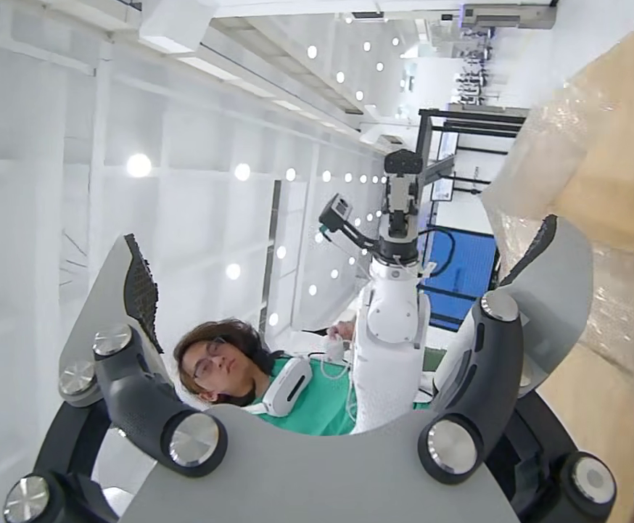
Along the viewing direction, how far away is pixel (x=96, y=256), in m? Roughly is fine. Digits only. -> 3.55
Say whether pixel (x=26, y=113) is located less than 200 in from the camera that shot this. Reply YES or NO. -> YES
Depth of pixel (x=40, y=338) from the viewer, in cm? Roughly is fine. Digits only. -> 336
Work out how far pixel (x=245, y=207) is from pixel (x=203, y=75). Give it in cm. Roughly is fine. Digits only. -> 179
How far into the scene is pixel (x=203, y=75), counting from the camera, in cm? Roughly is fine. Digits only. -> 400
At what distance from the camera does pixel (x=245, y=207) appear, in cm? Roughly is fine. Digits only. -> 492
